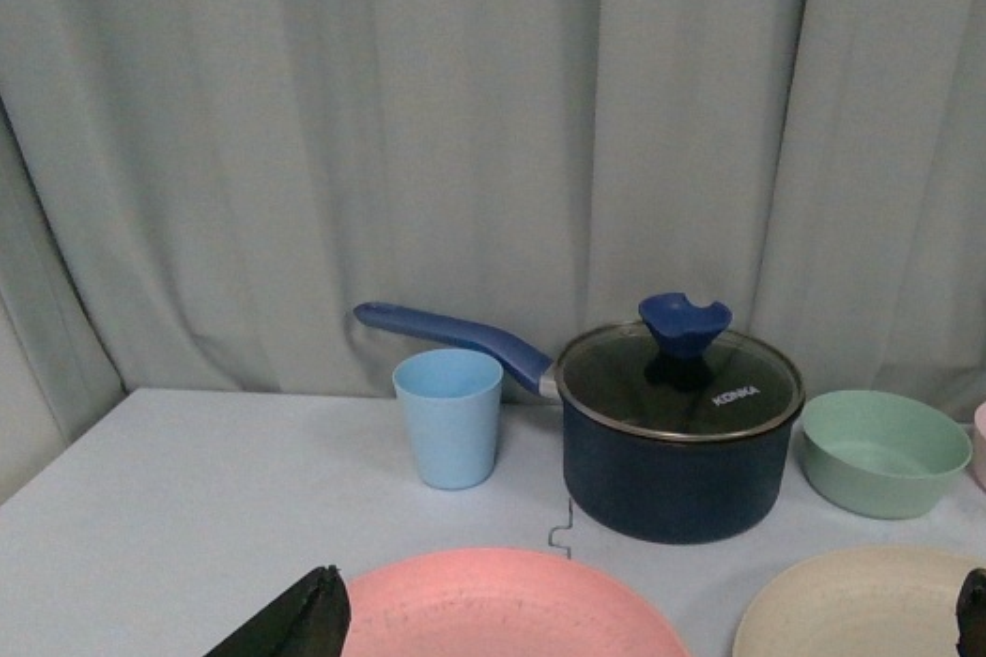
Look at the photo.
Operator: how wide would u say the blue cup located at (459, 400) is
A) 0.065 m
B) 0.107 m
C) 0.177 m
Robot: A
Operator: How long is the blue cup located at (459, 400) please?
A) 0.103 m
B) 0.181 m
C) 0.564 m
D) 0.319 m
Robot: A
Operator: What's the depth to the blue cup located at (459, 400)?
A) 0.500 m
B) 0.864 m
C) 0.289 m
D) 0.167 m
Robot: A
